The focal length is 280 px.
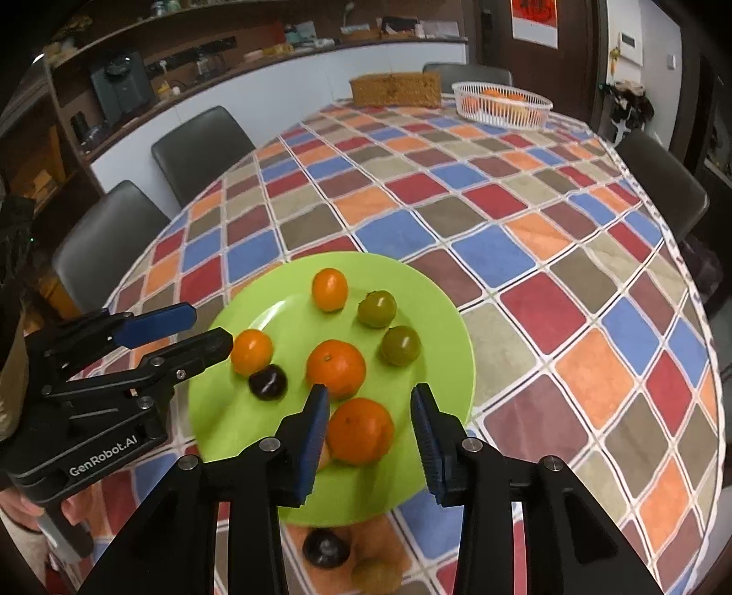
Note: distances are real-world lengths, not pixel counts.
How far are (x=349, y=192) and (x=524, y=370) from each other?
30.7 centimetres

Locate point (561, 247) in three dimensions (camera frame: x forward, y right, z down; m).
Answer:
(0.254, 0.211, -0.075)

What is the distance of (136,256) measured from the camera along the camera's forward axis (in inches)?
23.04

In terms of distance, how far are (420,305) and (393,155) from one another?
0.33m

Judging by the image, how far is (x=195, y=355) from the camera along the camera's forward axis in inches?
4.63

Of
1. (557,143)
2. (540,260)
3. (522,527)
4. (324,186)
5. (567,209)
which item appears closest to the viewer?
(522,527)

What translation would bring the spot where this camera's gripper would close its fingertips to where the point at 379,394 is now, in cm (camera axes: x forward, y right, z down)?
(6.1, 0.5, 1.8)

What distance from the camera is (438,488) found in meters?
0.07

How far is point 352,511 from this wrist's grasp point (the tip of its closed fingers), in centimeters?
7.8

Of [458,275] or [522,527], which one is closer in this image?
[522,527]

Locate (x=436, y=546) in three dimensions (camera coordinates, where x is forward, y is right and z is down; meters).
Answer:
(0.128, 0.041, 0.143)

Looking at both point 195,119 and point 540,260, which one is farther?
point 195,119

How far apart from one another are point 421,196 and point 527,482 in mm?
336

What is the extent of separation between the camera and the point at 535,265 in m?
0.24

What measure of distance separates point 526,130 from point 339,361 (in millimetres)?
674

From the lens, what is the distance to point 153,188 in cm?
69.1

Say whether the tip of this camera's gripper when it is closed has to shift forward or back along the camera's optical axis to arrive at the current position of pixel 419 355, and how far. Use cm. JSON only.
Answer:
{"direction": "forward", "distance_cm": 6.7}

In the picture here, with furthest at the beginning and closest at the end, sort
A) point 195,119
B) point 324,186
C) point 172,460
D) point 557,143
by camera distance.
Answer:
point 195,119 → point 557,143 → point 324,186 → point 172,460

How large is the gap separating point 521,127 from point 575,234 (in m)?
0.42

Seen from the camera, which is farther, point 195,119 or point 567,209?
point 195,119

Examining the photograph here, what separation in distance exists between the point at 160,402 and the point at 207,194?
0.53 meters

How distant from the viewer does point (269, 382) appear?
0.18 m

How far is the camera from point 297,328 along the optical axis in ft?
0.76

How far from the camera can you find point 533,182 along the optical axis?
0.34 metres

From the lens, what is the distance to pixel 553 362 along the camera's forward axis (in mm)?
186

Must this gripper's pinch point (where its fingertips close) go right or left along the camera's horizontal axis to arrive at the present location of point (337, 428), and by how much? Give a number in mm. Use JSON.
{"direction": "left", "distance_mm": 20}

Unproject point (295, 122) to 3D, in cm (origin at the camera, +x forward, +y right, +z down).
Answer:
(126.1, -41.8, -107.1)
